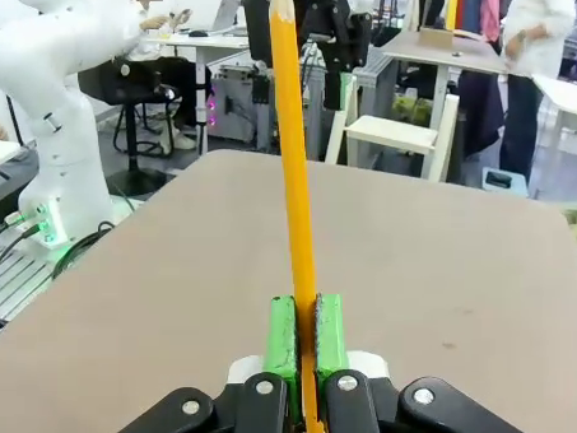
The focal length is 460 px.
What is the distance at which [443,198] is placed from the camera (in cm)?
66.3

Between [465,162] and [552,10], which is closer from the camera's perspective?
[552,10]

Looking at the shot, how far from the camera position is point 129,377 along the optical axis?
349 mm

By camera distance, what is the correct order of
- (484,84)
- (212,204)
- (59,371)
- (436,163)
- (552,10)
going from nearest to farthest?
(59,371)
(212,204)
(436,163)
(552,10)
(484,84)

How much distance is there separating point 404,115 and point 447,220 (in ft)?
9.272

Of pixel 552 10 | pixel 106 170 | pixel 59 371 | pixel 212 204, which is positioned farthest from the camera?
pixel 106 170

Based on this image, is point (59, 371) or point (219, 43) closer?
point (59, 371)

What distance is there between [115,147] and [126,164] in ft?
0.772

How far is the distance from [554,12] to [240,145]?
209.2cm

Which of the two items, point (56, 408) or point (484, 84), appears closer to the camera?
point (56, 408)

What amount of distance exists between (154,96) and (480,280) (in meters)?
2.130

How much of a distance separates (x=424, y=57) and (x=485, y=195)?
4.508 feet

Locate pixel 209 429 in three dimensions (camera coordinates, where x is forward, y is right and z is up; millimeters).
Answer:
(91, -17, -46)

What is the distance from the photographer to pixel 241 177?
2.302ft

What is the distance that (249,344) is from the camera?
15.41 inches

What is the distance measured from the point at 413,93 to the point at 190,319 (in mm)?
3501

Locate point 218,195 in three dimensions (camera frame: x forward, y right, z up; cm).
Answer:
(64.7, -9.9, 3.0)

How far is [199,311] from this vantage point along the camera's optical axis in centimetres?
42.7

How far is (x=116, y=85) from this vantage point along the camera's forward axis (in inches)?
84.93

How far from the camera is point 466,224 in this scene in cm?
59.4

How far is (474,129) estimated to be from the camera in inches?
118.37

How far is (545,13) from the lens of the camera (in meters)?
1.816

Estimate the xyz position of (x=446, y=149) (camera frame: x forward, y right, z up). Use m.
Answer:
(1.446, 0.516, 0.220)
